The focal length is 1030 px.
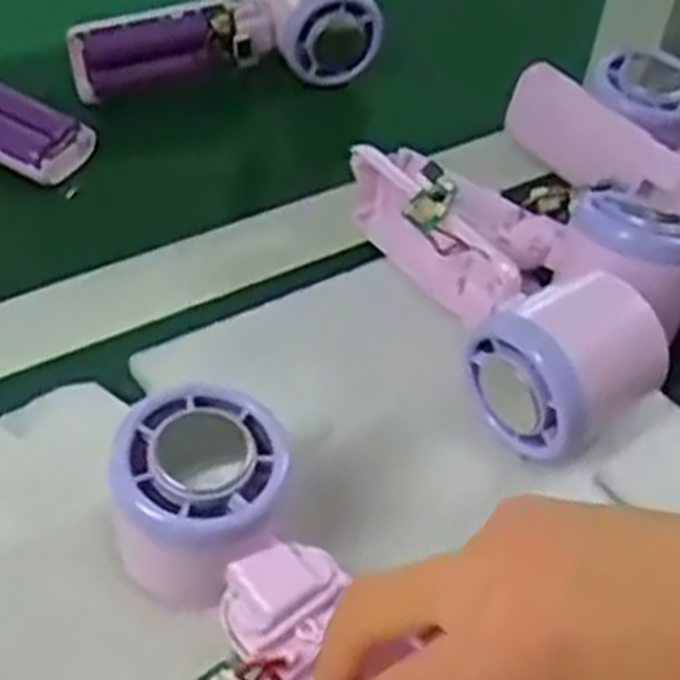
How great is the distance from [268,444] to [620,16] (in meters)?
0.34

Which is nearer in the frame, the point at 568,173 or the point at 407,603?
the point at 407,603

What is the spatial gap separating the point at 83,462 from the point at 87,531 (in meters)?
0.03

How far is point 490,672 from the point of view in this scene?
256 millimetres

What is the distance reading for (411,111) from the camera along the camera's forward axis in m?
0.71

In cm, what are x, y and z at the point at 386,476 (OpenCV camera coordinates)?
(1.7, 5.0, 38.1)

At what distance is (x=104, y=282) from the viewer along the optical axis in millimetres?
453

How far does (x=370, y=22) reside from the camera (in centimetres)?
55.4

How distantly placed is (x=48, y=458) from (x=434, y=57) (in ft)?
1.42

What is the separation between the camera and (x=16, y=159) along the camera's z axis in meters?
0.49

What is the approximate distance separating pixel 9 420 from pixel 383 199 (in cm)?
18.5

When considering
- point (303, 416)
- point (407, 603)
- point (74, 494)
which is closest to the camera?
point (407, 603)

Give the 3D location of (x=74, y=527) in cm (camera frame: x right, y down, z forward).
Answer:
(-9.2, 6.5, 35.5)

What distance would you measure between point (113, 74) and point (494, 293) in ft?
0.86

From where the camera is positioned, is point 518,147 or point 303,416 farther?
point 518,147

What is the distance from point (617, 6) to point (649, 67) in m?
0.05

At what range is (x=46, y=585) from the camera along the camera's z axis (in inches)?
13.44

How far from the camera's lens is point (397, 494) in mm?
381

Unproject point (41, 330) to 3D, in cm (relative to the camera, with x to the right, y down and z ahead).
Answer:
(-12.6, -0.4, 43.3)

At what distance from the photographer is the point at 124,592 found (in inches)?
13.42

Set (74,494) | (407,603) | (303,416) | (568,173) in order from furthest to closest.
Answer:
1. (568,173)
2. (303,416)
3. (74,494)
4. (407,603)

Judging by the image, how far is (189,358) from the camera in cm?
42.0

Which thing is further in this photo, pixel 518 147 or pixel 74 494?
pixel 518 147
